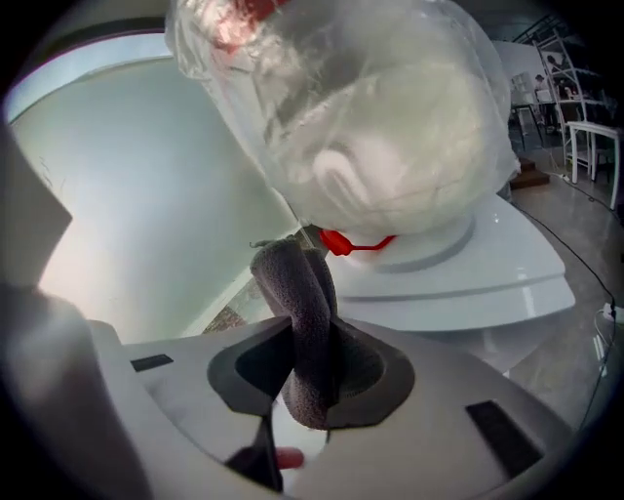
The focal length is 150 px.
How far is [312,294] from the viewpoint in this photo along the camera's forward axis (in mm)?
92

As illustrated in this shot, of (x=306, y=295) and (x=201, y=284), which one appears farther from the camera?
(x=201, y=284)

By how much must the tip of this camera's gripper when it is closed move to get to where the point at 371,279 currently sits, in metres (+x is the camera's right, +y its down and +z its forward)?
(0.070, -0.017, 0.044)

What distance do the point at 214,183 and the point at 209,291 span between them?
41.5 centimetres

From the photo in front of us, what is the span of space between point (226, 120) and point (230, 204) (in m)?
0.455

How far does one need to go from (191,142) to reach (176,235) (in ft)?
1.289

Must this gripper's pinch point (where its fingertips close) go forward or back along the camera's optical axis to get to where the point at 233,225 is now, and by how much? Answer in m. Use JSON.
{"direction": "forward", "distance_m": 0.441}

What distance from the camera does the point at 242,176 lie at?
60.0cm

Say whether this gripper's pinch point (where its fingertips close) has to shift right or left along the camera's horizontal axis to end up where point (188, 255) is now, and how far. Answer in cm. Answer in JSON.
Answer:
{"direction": "left", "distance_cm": 41.1}

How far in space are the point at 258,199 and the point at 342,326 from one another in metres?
0.689

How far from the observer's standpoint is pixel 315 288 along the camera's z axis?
0.094 meters

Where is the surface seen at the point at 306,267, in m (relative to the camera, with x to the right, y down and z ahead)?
(-0.005, 0.014, 0.096)

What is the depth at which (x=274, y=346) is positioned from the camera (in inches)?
2.84

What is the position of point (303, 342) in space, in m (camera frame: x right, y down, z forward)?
(-0.006, 0.063, 0.086)

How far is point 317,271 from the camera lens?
0.103 meters

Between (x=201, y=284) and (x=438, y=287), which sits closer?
(x=438, y=287)

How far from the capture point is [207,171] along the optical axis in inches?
18.74

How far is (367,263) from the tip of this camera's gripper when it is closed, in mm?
96

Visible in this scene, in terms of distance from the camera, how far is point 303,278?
9.3 cm

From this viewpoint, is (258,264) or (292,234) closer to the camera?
(258,264)

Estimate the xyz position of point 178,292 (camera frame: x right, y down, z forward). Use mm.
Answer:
(-430, 148, 363)

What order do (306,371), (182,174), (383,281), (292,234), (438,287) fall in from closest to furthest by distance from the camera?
(306,371) < (438,287) < (383,281) < (182,174) < (292,234)

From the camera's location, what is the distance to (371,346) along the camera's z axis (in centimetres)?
6.1

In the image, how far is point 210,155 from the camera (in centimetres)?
48.6

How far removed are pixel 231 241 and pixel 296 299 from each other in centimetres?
54.3

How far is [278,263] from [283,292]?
0.019m

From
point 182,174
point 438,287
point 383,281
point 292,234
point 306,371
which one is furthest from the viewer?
point 292,234
